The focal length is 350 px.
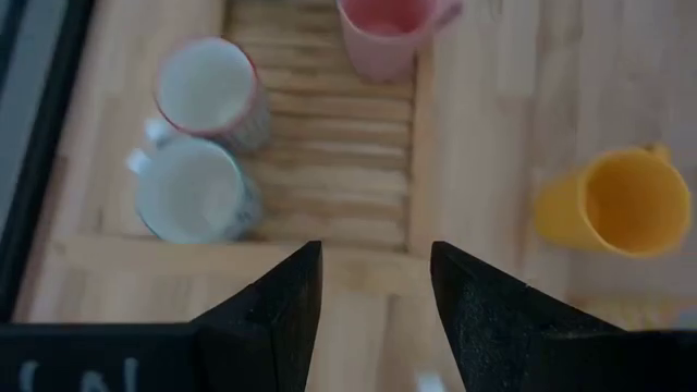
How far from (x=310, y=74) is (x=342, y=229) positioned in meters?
0.18

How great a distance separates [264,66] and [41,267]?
326 millimetres

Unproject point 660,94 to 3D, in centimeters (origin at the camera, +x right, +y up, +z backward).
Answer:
(35.0, 11.9, -39.5)

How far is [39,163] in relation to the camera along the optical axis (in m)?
0.38

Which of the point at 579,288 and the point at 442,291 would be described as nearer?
the point at 442,291

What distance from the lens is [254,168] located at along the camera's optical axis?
38.6 cm

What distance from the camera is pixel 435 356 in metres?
0.36

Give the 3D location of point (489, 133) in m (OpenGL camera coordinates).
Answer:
(0.154, 0.074, -0.391)

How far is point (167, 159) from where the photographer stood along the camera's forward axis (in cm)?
28.0

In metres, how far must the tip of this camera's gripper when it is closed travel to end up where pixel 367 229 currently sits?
0.27

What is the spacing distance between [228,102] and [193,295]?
0.21 metres

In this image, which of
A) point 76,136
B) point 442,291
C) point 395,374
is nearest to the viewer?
point 442,291

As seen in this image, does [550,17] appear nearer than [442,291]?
No

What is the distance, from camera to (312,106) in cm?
39.6

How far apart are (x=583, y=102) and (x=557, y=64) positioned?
5.3 cm

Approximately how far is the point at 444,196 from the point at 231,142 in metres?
0.22

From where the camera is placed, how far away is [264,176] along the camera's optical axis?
38.5 centimetres

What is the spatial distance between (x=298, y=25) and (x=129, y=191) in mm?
268

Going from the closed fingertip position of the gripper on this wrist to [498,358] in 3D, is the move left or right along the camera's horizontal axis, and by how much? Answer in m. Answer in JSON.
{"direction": "right", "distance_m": 0.019}

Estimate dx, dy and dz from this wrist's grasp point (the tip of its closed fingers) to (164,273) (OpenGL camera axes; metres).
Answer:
(-0.119, -0.025, -0.096)

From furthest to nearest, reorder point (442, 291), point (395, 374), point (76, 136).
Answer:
1. point (76, 136)
2. point (395, 374)
3. point (442, 291)

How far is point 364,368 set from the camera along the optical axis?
0.36 metres

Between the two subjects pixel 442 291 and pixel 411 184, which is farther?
pixel 411 184

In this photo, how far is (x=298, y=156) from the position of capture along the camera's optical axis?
388 millimetres

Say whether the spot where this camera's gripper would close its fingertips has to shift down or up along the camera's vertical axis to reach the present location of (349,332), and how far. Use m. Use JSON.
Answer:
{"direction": "down", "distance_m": 0.118}

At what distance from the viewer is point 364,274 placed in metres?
0.21

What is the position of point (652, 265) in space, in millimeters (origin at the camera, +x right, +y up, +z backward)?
(320, -69, -369)
